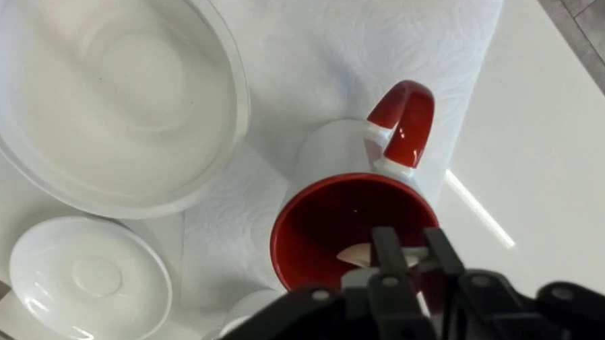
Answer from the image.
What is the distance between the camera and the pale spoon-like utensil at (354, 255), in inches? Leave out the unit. 12
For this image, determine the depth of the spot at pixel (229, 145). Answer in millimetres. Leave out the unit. 288
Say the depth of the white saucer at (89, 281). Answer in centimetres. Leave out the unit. 39
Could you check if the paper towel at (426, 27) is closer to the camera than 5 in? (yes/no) No.
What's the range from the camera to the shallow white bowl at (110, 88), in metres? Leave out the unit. 0.33
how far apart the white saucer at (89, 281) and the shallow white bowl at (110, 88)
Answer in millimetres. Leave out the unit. 156
